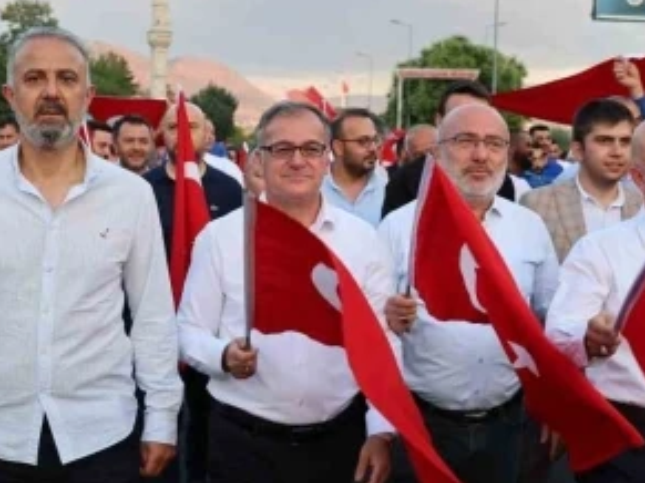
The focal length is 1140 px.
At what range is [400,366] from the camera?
12.4 ft

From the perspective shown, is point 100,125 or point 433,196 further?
point 100,125

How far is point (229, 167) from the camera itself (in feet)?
23.7

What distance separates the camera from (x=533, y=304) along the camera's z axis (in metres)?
4.41

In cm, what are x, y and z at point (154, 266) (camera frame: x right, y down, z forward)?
(-53, 8, 360)

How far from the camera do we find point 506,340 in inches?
142

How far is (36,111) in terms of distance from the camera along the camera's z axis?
342cm

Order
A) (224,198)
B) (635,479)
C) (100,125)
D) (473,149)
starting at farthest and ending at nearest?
(100,125)
(224,198)
(473,149)
(635,479)

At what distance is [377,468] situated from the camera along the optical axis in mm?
3554

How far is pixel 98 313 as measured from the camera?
344 cm

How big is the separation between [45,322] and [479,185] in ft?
5.63

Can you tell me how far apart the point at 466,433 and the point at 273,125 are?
52.1 inches

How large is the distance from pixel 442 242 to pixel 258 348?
740 millimetres

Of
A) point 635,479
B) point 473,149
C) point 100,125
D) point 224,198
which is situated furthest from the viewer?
point 100,125

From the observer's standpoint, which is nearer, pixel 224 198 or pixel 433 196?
pixel 433 196

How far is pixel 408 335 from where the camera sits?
419 centimetres

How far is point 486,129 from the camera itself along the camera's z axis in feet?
14.1

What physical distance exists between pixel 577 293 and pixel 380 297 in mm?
674

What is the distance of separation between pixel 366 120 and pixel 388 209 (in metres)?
0.92

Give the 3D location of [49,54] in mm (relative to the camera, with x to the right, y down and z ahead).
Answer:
(-813, -556, 3457)

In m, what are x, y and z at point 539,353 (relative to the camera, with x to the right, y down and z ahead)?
(0.64, 0.33, 3.35)

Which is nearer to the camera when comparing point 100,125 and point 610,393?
point 610,393

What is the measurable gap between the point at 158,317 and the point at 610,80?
4197 millimetres
